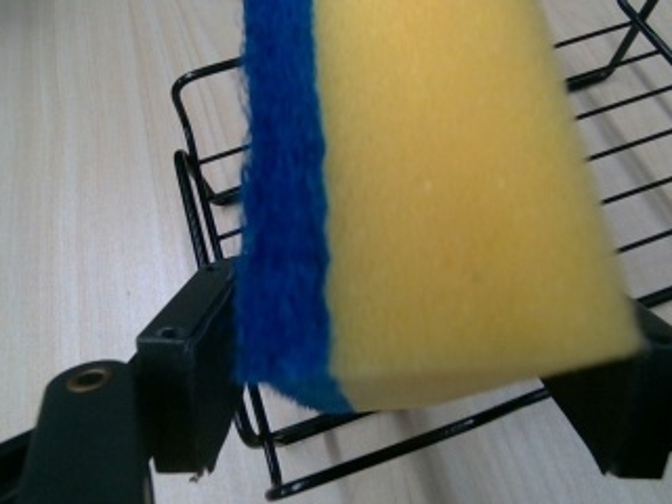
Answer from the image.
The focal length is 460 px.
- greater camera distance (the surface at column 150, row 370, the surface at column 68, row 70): The surface at column 68, row 70.
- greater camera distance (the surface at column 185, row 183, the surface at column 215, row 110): The surface at column 215, row 110.
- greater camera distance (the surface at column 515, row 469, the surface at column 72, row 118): The surface at column 72, row 118.
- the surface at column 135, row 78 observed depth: 25.0 centimetres.
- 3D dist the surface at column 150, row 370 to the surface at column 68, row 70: 25.6 centimetres.
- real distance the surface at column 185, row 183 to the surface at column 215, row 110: 8.6 centimetres.
